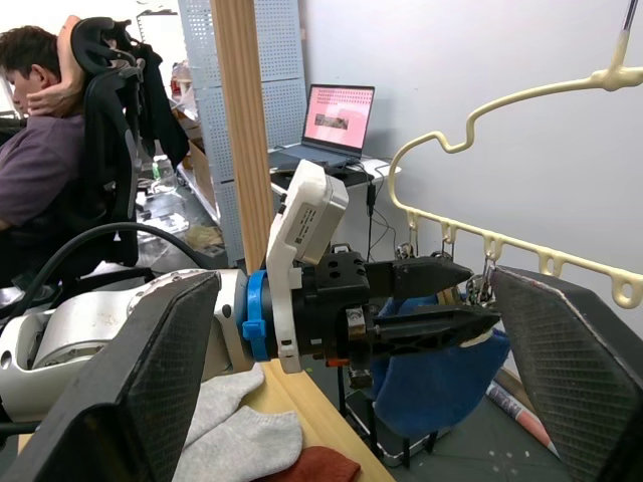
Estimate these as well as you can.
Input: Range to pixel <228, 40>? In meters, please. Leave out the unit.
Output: 0.436
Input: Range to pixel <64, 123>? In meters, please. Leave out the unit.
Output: 1.121
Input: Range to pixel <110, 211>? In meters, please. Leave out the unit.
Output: 1.370
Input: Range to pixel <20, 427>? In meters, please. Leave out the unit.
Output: 0.196
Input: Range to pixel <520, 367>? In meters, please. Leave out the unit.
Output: 0.092
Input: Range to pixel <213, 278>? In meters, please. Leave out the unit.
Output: 0.106
